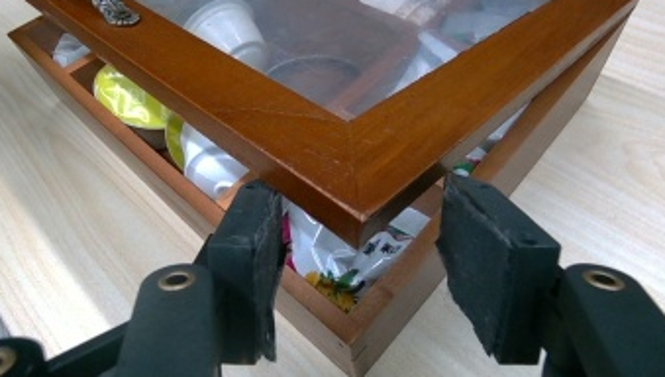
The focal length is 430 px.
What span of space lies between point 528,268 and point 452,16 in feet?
0.505

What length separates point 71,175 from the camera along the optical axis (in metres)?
0.235

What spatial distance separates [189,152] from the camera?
174 mm

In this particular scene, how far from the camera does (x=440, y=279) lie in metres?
0.175

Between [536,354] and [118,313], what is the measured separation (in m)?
0.170

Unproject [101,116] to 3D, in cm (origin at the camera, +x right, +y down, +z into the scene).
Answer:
(-10.3, -3.2, 18.6)

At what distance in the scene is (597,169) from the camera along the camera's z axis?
0.676 ft

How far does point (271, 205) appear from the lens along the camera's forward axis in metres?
0.084

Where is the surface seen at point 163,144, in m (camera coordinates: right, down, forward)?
(-0.085, -0.022, 0.212)

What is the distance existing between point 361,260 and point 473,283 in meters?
0.071

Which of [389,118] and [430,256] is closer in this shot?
[389,118]

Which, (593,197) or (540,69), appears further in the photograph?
(593,197)

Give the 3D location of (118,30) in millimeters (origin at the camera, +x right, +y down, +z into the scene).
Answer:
(-76, -56, 148)

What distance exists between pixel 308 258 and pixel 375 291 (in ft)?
0.113

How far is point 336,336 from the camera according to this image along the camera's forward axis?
0.397 ft

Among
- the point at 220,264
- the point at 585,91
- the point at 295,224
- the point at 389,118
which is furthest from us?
the point at 585,91

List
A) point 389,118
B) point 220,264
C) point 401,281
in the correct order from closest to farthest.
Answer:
1. point 220,264
2. point 389,118
3. point 401,281

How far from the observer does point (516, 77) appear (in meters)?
0.129

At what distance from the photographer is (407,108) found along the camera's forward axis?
108 millimetres

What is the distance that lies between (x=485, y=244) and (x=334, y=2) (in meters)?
0.165

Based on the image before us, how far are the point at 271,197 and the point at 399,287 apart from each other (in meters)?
0.055

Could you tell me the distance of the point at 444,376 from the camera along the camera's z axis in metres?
0.159

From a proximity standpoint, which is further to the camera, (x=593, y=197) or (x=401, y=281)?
(x=593, y=197)
